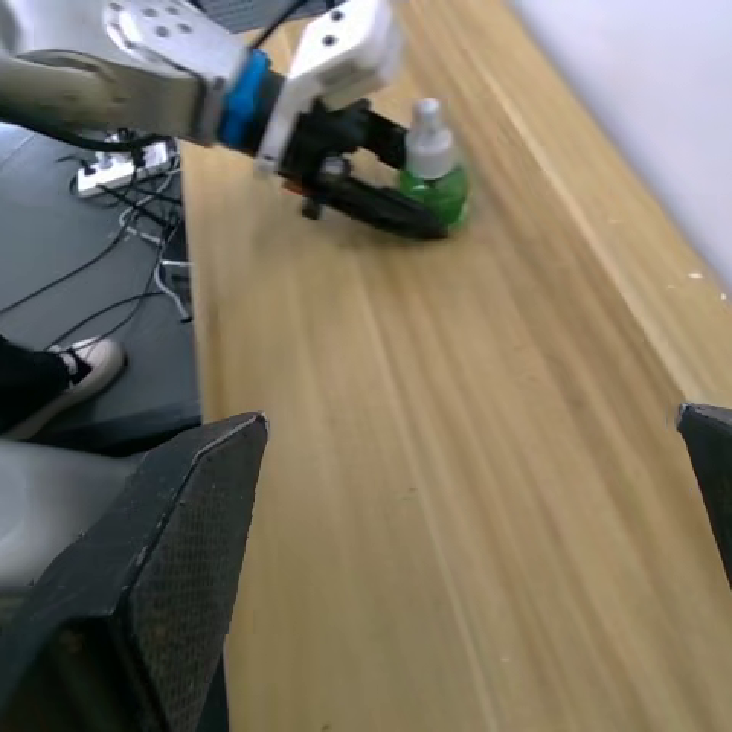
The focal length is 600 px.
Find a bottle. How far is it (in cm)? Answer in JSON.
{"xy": [432, 179], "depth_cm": 35.4}
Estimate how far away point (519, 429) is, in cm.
30.6
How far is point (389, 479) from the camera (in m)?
0.296
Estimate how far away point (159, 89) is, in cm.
28.1
